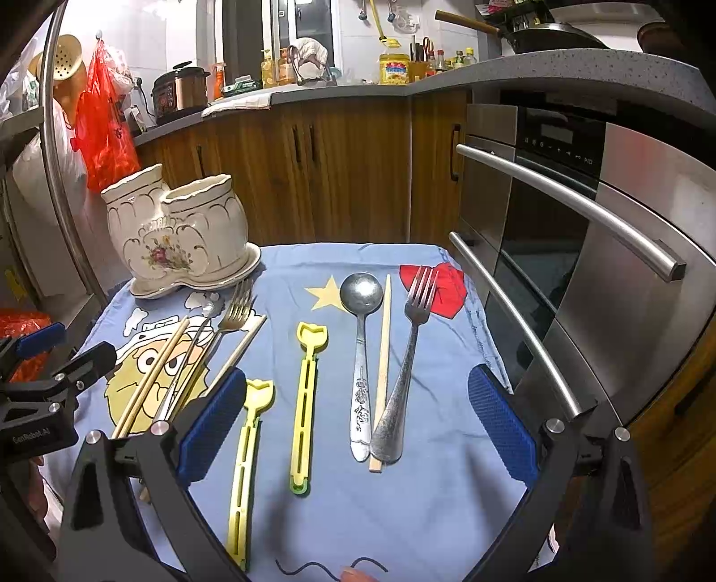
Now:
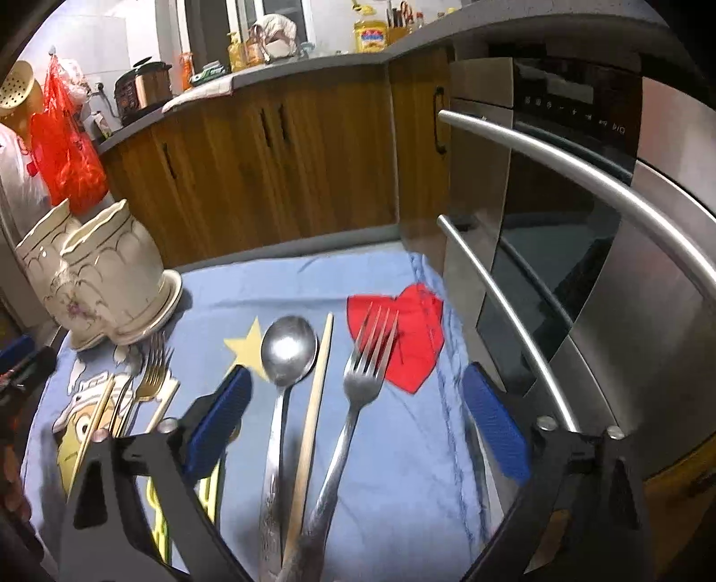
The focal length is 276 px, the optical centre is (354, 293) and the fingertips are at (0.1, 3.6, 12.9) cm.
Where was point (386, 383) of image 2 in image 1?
[432, 313]
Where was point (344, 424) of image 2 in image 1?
[409, 334]
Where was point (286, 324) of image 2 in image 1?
[360, 276]
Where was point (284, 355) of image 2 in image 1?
[364, 293]
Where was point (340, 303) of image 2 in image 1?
[394, 269]
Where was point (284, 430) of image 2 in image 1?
[365, 340]
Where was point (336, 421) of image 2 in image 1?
[403, 332]
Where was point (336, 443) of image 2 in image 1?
[405, 344]
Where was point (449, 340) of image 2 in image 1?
[470, 294]
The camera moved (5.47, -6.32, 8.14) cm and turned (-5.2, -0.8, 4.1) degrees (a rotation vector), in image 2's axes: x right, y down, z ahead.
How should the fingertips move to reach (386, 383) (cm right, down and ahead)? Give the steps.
Same point in image 1: (432, 313)
Lens distortion: small
With the camera's turn undone = (432, 313) rotated by (5.2, 0.8, -4.1) degrees = (436, 282)
Parallax in y = 282 − 383 = -101 px
Pixels from centre = 282 − 293 = -11 px
Depth = (focal length × move down − pixels from centre × move ahead) ÷ parallax = (276 × (-6.32) − (-11) × 8.14) ÷ (-101) = (-1744.32 − (-89.54)) ÷ (-101) = -1654.78 ÷ (-101) = 16.4 cm
Right of the camera ≈ 2.0 cm
Down from the camera ≈ 5.5 cm
From the fingertips = (right, down, depth) − fingertips = (2.0, 5.5, 16.4) − (0.1, 3.6, 12.9) = (1.9, 1.9, 3.5) cm
Between the fingers? no
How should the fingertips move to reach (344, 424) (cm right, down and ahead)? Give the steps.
Same point in image 1: (409, 334)
Lens distortion: too large to triangulate
Depth by eye ≈ 14.1 cm
Right of the camera ≈ -0.6 cm
Down from the camera ≈ 7.3 cm
From the fingertips = (right, down, depth) − fingertips = (-0.6, 7.3, 14.1) − (0.1, 3.6, 12.9) = (-0.7, 3.7, 1.2) cm
Between the fingers? no
